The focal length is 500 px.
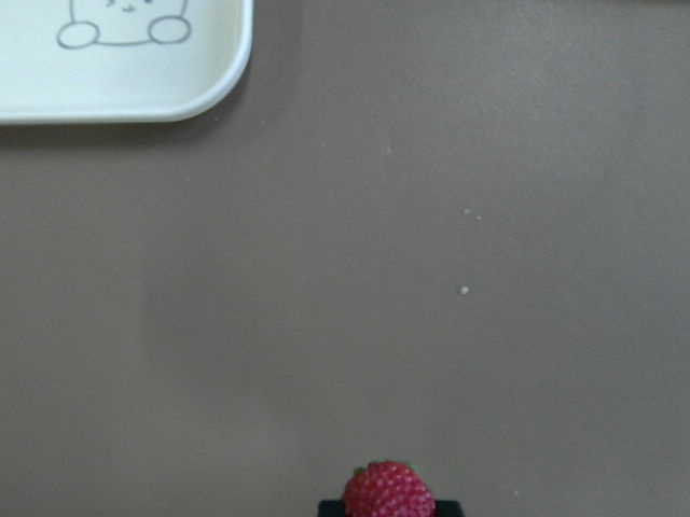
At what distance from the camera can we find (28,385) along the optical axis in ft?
0.675

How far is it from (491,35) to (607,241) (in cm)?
9.0

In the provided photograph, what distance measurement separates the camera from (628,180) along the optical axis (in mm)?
180

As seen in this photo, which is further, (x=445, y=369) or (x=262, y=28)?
(x=262, y=28)

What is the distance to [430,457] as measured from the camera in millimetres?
181

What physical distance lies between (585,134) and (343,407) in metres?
0.136

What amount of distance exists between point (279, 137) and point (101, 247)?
87 millimetres

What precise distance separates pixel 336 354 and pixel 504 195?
0.087 m

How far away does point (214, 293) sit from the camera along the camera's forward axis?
19.8 centimetres

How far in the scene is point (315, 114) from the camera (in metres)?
0.198

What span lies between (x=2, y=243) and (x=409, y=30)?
0.629 ft

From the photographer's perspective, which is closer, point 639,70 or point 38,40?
point 639,70

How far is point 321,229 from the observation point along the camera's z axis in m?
0.194

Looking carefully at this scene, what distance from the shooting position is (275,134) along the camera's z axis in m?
0.200

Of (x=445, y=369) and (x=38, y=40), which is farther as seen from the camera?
(x=38, y=40)

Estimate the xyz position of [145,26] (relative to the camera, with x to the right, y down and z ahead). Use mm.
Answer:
(-84, -96, 207)

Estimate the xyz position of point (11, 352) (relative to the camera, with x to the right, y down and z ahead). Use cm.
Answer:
(-14.0, 4.0, 20.8)

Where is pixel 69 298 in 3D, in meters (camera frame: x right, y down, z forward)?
(-0.115, 0.017, 0.206)

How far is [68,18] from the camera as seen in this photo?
21.3 centimetres

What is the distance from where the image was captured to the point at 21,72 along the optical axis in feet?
0.697
